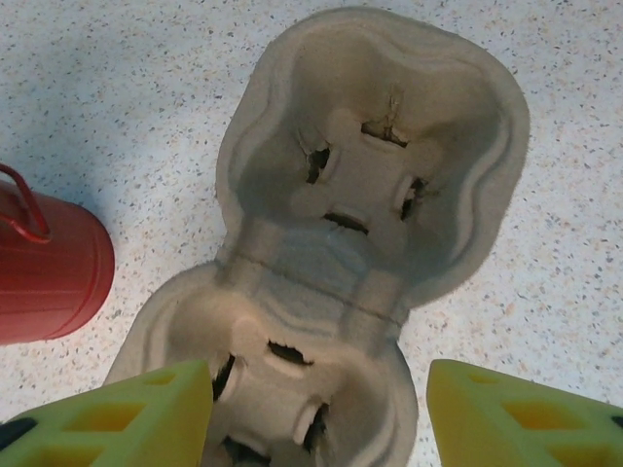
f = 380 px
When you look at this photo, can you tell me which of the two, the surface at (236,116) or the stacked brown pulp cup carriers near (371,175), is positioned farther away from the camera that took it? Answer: The stacked brown pulp cup carriers near (371,175) is further away.
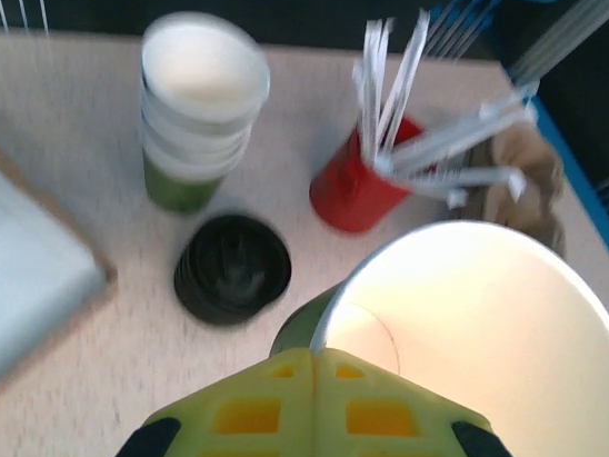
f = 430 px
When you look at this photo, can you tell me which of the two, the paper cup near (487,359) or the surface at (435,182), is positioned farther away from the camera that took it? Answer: The surface at (435,182) is further away.
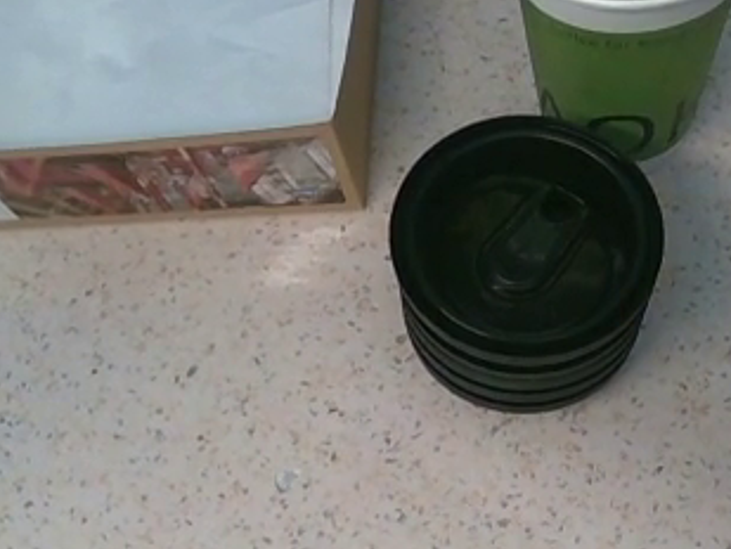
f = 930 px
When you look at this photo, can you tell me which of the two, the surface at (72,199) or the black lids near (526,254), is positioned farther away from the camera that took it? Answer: The surface at (72,199) is further away.
